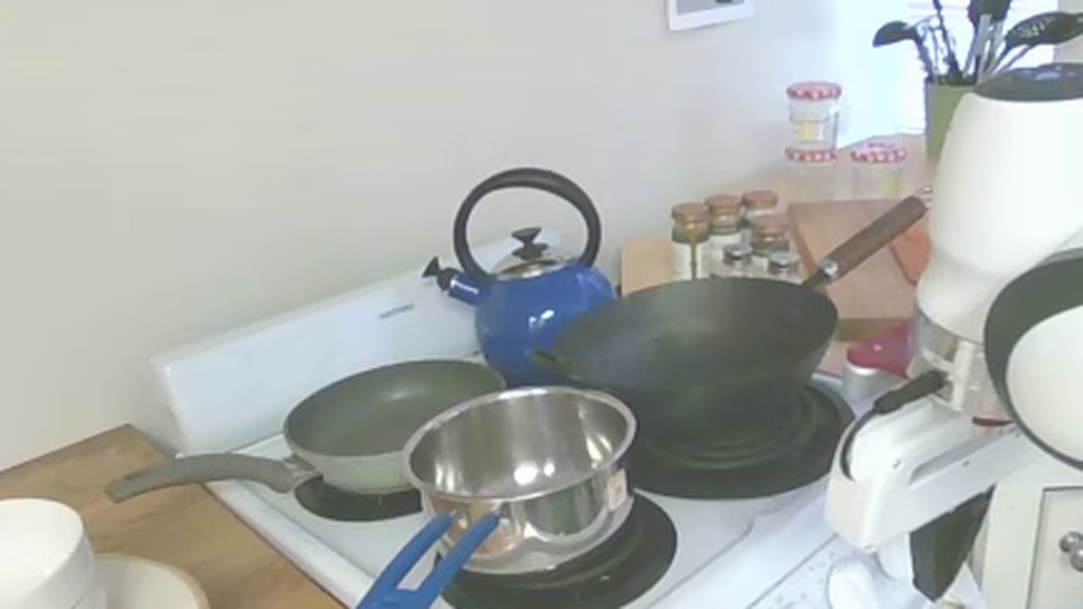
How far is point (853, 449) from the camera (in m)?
0.53
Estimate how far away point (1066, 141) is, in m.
0.45
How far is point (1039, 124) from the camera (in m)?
0.45
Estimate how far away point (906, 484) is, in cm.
54.1
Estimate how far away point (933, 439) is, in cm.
53.4
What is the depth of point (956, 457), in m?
0.56
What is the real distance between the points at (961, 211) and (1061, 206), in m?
0.05
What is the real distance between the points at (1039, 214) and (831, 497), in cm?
19.2
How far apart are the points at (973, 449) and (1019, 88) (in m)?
0.21
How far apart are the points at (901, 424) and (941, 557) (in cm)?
14.1
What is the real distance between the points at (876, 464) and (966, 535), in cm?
14.5
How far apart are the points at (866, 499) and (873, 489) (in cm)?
0.8
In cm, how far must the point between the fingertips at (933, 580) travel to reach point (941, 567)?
3.3
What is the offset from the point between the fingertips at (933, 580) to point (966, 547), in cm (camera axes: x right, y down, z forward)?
1.3, -2.7, -2.3
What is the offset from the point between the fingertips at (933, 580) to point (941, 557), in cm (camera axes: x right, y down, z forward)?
-0.7, -2.4, -3.5
